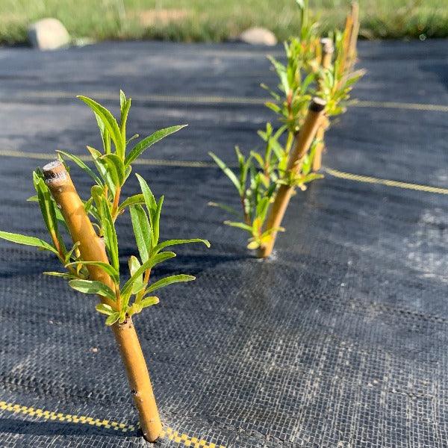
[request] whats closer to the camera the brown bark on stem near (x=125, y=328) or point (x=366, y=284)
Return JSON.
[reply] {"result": "brown bark on stem near (x=125, y=328)"}
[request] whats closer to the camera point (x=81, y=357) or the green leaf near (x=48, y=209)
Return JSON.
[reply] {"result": "green leaf near (x=48, y=209)"}
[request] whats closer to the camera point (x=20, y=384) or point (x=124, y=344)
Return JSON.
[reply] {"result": "point (x=124, y=344)"}
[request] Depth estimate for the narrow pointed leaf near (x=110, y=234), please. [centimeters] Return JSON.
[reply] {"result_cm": 44.6}
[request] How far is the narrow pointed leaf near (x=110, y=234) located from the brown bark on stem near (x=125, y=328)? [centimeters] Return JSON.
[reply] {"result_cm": 7.1}
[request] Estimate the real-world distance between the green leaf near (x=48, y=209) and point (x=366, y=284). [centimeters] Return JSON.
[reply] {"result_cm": 35.9}
